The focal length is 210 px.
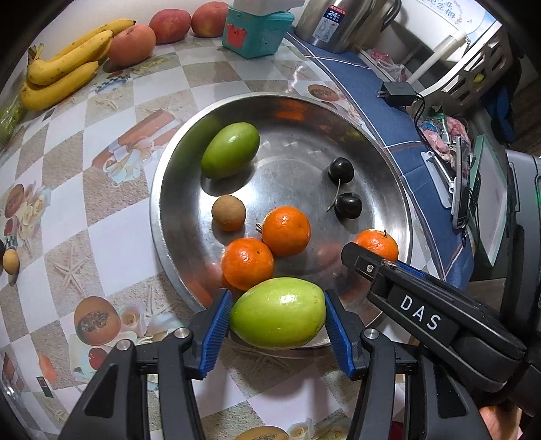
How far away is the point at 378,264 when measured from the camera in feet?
0.38

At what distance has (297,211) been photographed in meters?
0.15

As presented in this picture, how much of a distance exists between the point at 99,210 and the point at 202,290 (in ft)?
0.39

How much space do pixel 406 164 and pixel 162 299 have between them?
35.4cm

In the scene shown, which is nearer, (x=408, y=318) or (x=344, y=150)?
(x=408, y=318)

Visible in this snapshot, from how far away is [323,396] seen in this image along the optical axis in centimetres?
14.7

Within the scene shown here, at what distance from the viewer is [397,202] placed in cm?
19.2

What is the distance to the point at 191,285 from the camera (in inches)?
4.67

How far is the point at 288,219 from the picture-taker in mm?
143

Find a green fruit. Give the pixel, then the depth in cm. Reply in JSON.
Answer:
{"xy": [230, 149], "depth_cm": 14.3}

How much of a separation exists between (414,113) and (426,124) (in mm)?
43

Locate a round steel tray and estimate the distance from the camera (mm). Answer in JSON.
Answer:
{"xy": [162, 190], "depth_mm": 123}

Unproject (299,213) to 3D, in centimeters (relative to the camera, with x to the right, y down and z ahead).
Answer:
(1.9, -1.8, 14.9)

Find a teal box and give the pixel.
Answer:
(253, 30)

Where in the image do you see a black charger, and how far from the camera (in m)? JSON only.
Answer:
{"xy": [397, 91], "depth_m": 0.269}

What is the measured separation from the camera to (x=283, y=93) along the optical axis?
17.2cm

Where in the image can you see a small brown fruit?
(11, 260)

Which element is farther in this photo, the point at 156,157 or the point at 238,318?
the point at 156,157

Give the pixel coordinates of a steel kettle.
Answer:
[335,24]

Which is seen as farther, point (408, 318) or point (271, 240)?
point (271, 240)

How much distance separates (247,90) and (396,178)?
0.20m

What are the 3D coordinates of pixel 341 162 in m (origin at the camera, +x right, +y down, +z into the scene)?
(0.067, -0.074, 0.189)

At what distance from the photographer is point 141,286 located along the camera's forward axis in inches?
5.19
